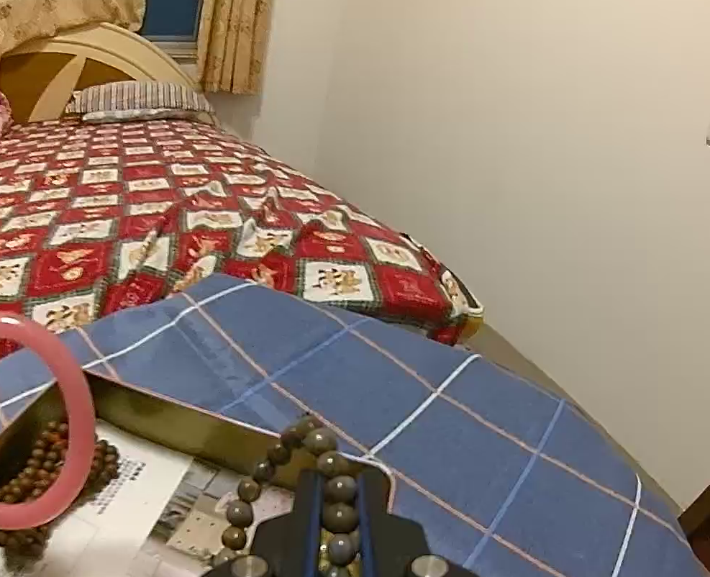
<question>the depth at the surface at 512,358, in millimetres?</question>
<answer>1498</answer>
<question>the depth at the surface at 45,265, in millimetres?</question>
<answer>392</answer>
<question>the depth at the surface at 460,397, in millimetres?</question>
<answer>339</answer>
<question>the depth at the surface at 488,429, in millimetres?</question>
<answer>312</answer>
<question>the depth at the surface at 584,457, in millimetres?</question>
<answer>298</answer>
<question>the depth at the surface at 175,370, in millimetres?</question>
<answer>299</answer>
